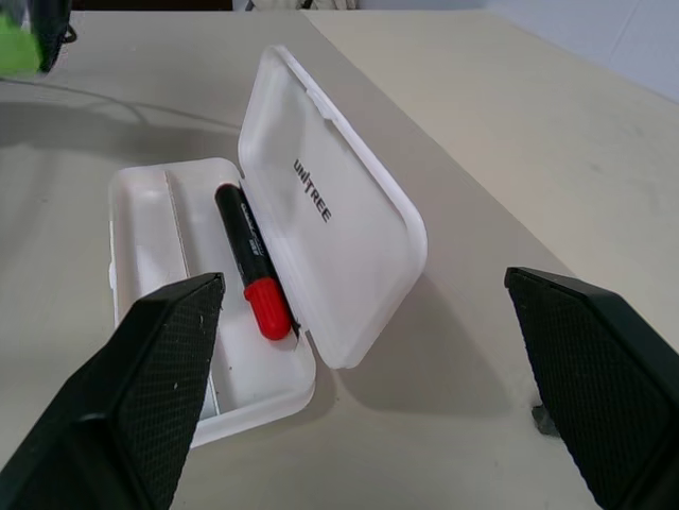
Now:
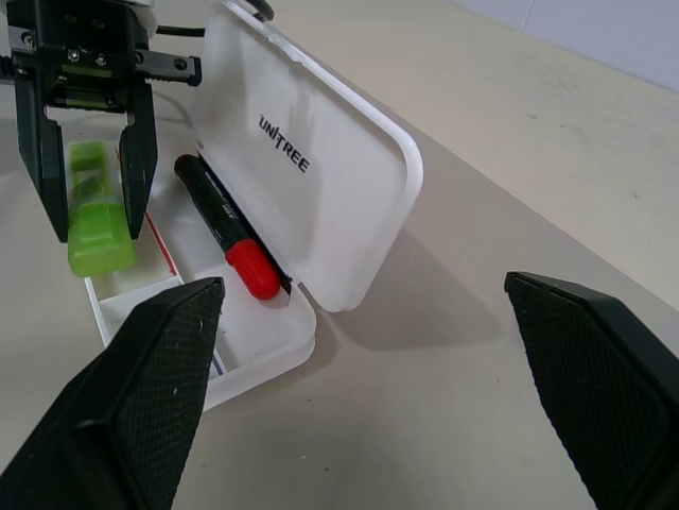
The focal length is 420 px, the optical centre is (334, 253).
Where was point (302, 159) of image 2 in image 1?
[326, 209]
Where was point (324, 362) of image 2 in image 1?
[320, 414]
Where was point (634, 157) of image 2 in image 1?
out of view
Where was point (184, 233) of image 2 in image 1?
[212, 262]
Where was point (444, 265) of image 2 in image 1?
[463, 325]
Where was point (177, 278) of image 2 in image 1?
hidden
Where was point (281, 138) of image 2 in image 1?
[311, 184]
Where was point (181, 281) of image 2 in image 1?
hidden
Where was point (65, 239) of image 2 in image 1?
moved
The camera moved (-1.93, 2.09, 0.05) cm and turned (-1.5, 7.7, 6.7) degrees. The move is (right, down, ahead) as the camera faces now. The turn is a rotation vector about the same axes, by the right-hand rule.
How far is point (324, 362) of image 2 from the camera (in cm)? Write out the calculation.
Match in image 1: (320, 414)
Lens distortion: small
Corrected for the turn = (320, 414) rotated by (1.5, -7.7, -6.7) degrees = (282, 407)
Disparity in y = 407 - 362 = 45 px
Pixels from centre = 407 - 253 = 154 px
Depth = (focal length × move down - pixels from centre × move ahead) / disparity = (420 × 2.09 - 154 × 0.05) / 45 = (877.8 - 7.7) / 45 = 870.1 / 45 = 19.3 cm
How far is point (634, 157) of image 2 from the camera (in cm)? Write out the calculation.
Match in image 1: out of view, so can't triangulate
Depth ≈ 39.3 cm
